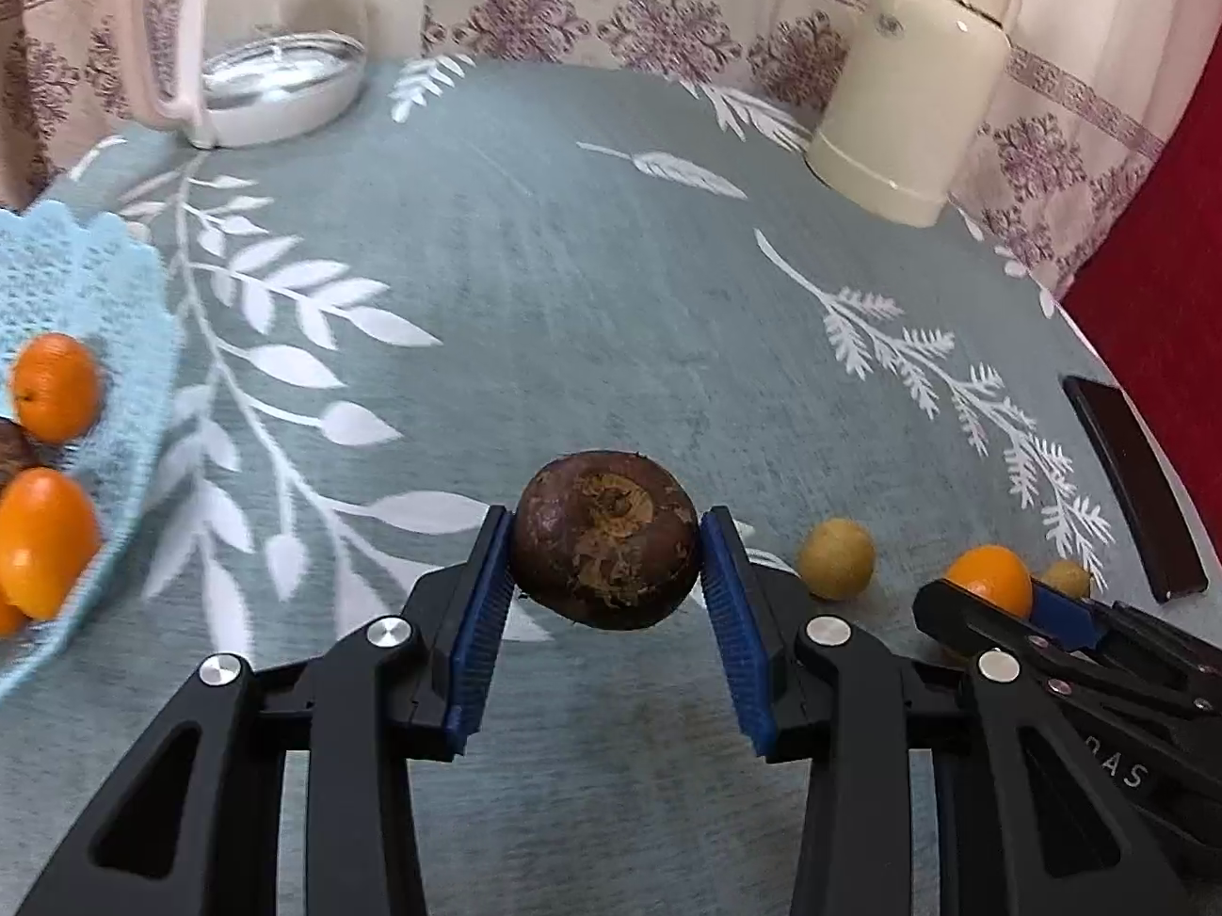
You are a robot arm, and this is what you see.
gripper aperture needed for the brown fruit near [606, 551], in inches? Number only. 1.5
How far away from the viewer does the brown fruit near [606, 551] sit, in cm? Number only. 10.6
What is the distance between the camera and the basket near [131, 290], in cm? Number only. 15.6
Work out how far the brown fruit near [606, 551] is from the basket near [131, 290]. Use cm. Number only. 19.0
